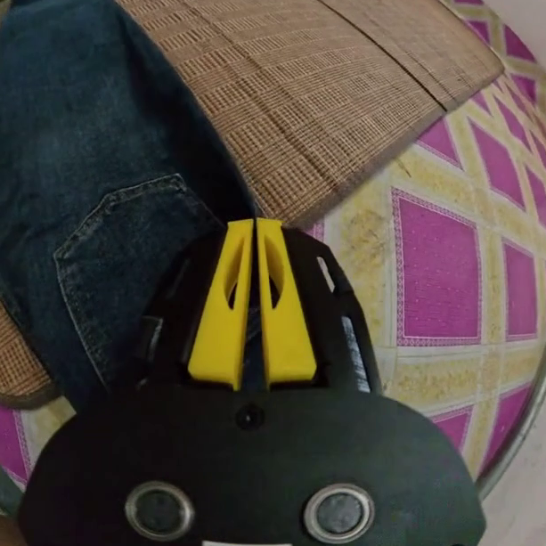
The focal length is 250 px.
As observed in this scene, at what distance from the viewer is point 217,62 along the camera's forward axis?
23.4 cm

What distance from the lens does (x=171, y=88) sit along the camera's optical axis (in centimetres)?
20.4

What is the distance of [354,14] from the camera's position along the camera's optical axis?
336 millimetres

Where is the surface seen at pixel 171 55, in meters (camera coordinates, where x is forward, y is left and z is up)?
(0.219, 0.128, 0.269)

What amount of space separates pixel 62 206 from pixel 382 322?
1.092 ft

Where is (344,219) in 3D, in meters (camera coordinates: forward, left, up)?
(0.257, -0.077, 0.055)

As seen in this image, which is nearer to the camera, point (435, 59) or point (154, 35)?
point (154, 35)

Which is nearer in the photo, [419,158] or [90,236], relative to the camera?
[90,236]

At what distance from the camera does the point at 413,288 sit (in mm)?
271

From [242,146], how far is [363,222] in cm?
15.4

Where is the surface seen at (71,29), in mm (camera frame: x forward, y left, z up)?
(174, 310, 350)

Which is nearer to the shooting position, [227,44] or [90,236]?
[90,236]

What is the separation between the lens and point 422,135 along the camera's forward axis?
0.318 m

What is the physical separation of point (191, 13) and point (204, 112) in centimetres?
24.1

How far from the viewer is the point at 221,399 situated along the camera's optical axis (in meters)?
0.054

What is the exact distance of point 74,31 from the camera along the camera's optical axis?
17.5 centimetres

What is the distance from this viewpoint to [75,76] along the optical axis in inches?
7.02

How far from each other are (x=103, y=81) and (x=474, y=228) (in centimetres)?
55.9

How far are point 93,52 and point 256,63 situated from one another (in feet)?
0.752

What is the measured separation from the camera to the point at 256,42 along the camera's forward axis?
254 millimetres

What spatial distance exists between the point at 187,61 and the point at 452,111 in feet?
1.687
